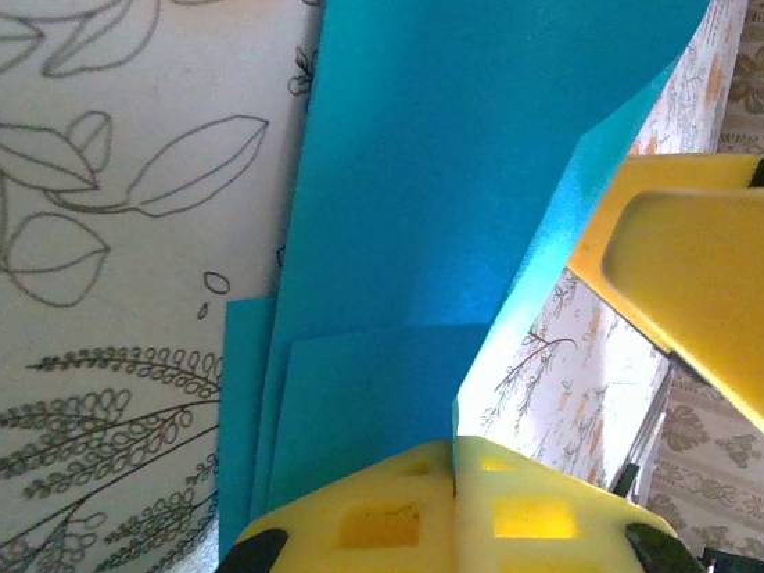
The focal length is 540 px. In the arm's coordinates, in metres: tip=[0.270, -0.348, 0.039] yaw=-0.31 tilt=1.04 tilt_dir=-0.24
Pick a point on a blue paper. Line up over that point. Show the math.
Blue paper: pixel (248, 321)
Going straight down, the gripper lands at: (354, 424)
Error right in the picture ≈ -0.020 m
Error up in the picture ≈ 0.032 m
Picture right, in the arm's axes = (cos(yaw), sin(yaw)) = (cos(-0.31), sin(-0.31)) = (0.952, -0.305)
Picture up, in the arm's axes = (-sin(yaw), cos(yaw)) = (0.305, 0.952)
Move = error right × picture right + error up × picture up = -0.020 × (0.952, -0.305) + 0.032 × (0.305, 0.952) = (-0.009, 0.037) m
New position = tip + move = (0.270, -0.348) + (-0.009, 0.037) = (0.261, -0.311) m
Length of the move = √((-0.009)² + 0.037²) = 0.038 m
Lined up to begin with (within 0.02 m)? 0.038 ≥ 0.02, so no
